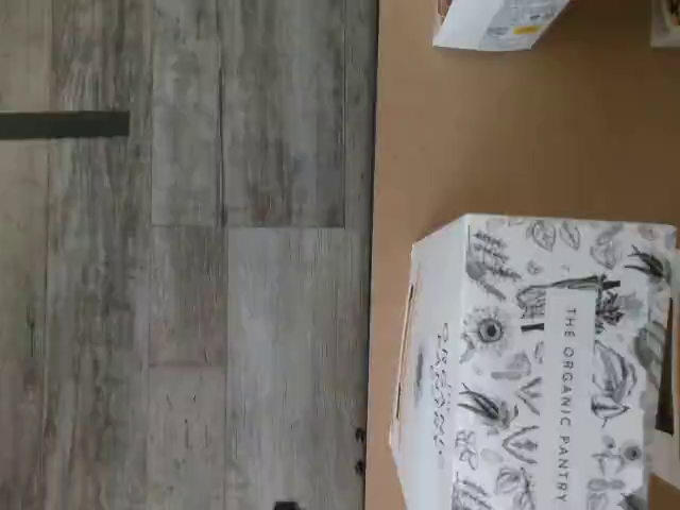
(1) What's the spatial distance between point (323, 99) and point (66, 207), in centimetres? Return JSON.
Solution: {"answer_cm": 19.7}
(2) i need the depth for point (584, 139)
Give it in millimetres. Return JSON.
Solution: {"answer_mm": 390}
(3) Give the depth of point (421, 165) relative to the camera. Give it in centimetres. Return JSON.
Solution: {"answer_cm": 39.0}
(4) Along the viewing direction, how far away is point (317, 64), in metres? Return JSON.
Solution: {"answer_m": 0.458}
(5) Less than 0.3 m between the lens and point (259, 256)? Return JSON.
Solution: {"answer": false}
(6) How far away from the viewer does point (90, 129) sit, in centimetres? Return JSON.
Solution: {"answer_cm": 45.6}
